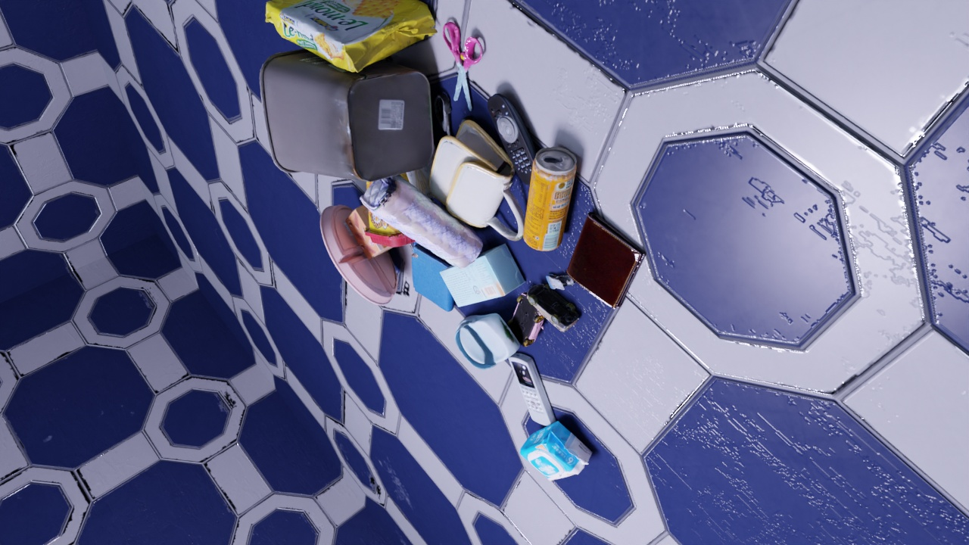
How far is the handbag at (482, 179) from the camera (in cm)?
106.7
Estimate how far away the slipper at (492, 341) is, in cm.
127.0
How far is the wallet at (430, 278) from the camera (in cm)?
135.4
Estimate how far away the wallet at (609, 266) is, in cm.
96.6
